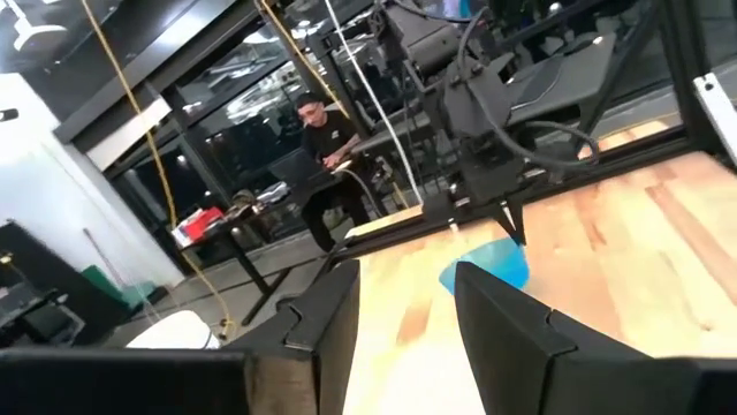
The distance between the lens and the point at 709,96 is 519 millimeters.
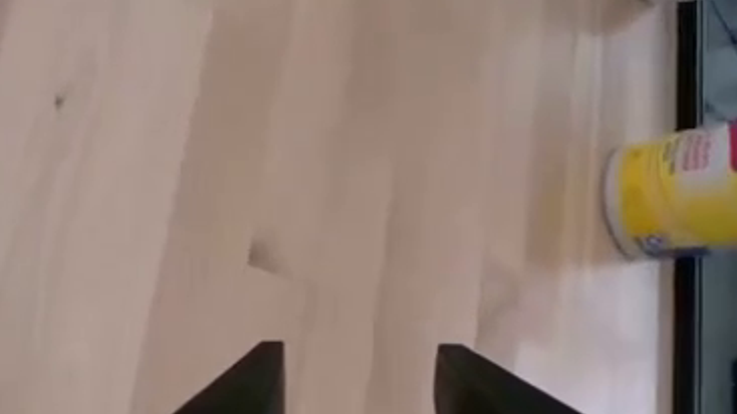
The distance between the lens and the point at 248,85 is 354 millimeters.
